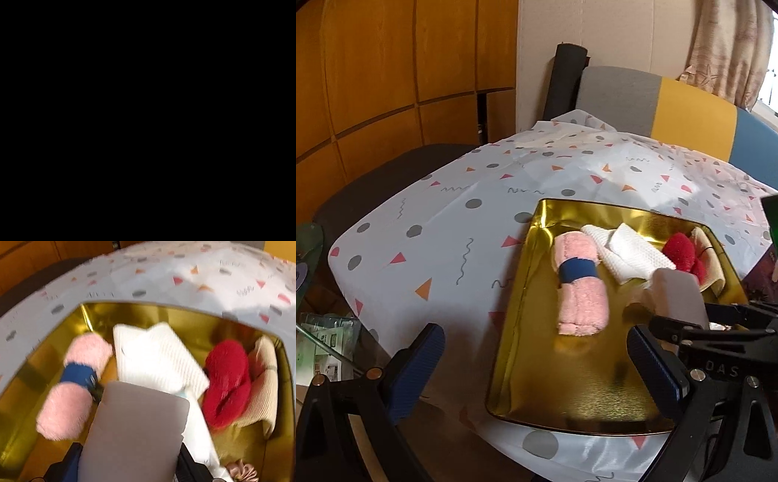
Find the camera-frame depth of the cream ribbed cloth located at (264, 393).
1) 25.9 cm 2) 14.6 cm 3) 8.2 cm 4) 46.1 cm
2
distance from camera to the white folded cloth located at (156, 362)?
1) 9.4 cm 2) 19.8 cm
2
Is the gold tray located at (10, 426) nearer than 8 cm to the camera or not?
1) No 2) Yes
1
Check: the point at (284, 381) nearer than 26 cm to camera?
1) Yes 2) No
1
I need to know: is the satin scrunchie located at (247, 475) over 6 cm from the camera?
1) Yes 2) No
1
